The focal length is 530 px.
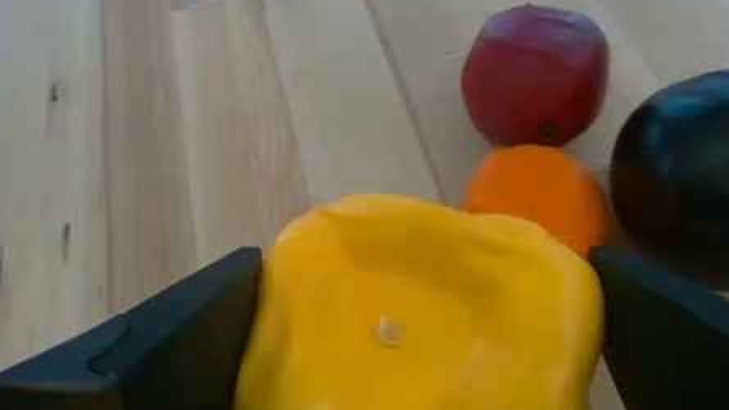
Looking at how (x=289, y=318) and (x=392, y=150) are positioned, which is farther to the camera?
(x=392, y=150)

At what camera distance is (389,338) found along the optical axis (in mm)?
94

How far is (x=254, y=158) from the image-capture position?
20.7cm

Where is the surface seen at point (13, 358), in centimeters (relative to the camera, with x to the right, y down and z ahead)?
(-12.1, 5.3, 18.9)

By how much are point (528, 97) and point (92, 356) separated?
0.131m

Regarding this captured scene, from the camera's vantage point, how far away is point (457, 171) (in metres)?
0.188

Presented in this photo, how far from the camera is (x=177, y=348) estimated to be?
7.1 centimetres

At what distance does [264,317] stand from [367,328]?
18 mm

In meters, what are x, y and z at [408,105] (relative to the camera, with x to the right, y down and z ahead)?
(0.017, -0.039, 0.204)

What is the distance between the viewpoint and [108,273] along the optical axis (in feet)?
0.645

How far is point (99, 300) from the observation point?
0.192 metres

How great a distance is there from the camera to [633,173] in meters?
0.136

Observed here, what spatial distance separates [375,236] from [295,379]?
0.030 m

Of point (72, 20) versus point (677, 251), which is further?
point (72, 20)

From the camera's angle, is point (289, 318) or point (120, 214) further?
point (120, 214)

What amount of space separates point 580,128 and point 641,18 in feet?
0.250

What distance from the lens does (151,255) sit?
0.646 feet

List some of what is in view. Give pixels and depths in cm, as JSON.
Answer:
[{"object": "yellow fruit", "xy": [421, 330], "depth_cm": 9.4}, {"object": "small orange fruit", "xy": [536, 195], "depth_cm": 14.5}]
